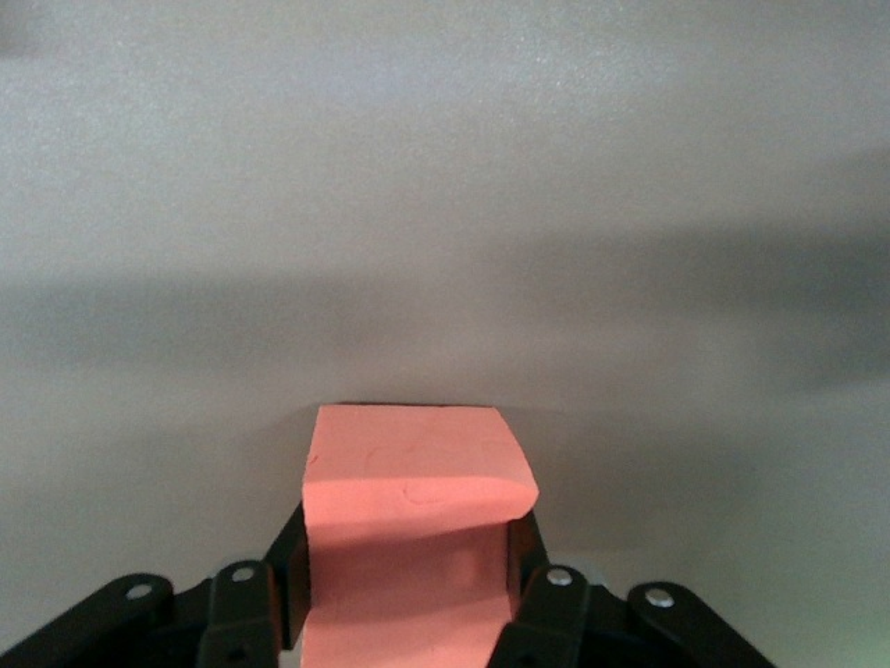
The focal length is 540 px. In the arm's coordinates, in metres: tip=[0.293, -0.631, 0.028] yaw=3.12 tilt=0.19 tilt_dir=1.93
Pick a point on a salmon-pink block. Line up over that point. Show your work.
Salmon-pink block: at (415, 536)
Where the gripper would land: (415, 543)
Offset right in the picture ~ 0.000 m
Offset up in the picture ~ 0.018 m
Picture right, in the arm's axes = (cos(yaw), sin(yaw)) = (cos(3.12), sin(3.12)) = (-1.000, 0.022)
Picture up, in the arm's axes = (-sin(yaw), cos(yaw)) = (-0.022, -1.000)
Move = offset right * picture right + offset up * picture up = 0.000 * (-1.000, 0.022) + 0.018 * (-0.022, -1.000) = (0.000, -0.018) m
Target = tip + move = (0.293, -0.631) + (0.000, -0.018) = (0.293, -0.649) m
Distance to move = sqrt(0.000**2 + (-0.018)**2) = 0.018 m
Already lined up (within 0.02 m)? 0.018 < 0.02, so yes
